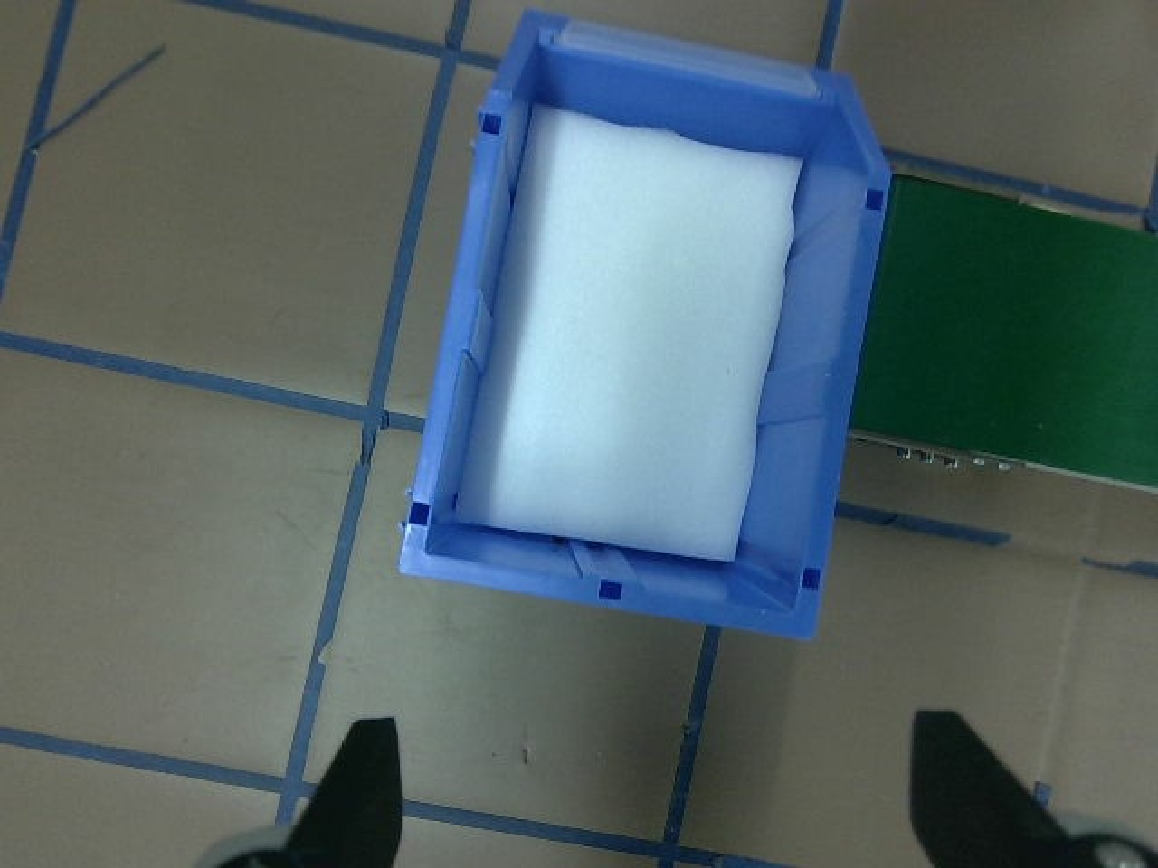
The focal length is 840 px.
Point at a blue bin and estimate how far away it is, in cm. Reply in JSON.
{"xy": [721, 98], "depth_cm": 48.0}
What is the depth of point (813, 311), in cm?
44.7
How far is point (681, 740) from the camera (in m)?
0.526
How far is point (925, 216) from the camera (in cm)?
47.4
